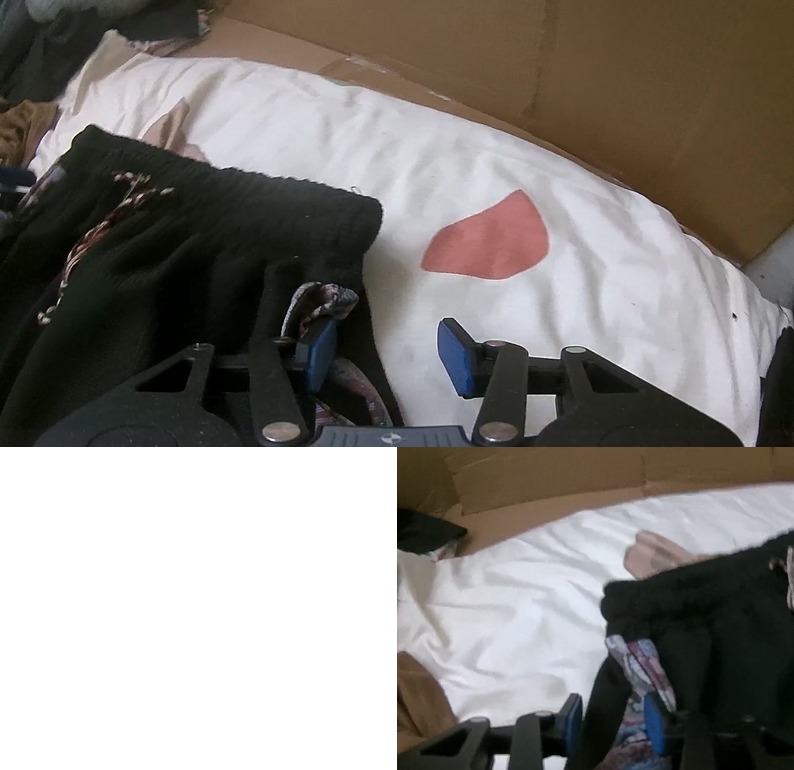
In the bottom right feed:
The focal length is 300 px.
Input: Pick the farther one: pixel [708, 651] or pixel [488, 572]. Format: JSON
Output: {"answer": "pixel [488, 572]"}
Input: Report the depth value at the white sheet seen at [503, 605]. [centimeters] Format: JSON
Output: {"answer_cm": 25.1}
Input: If I'm looking through this camera, how far away is pixel [647, 630] in centimeters? Format: JSON
Output: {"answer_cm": 18.6}
Input: Guess how far pixel [575, 572] is from the lens. [centimeters] Format: JSON
Output: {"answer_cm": 27.0}
